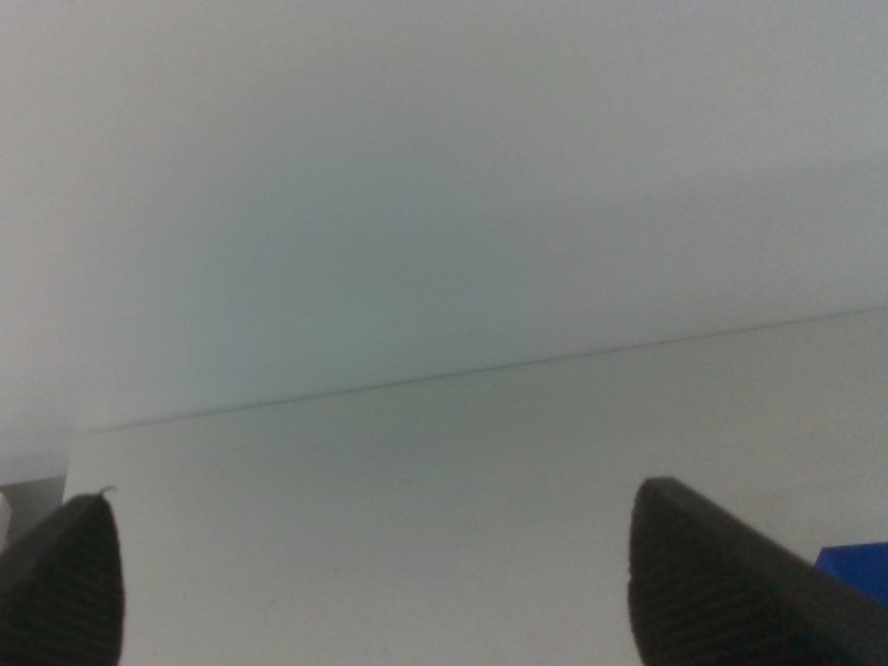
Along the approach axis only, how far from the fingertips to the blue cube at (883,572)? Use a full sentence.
Ignoring sideways offset, the blue cube at (883,572) is ahead of the fingertips along the gripper's axis by 0.260 m.
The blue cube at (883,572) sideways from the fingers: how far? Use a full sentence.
Relative to the jaws, the side-to-side position of the blue cube at (883,572) is 0.273 m to the right.
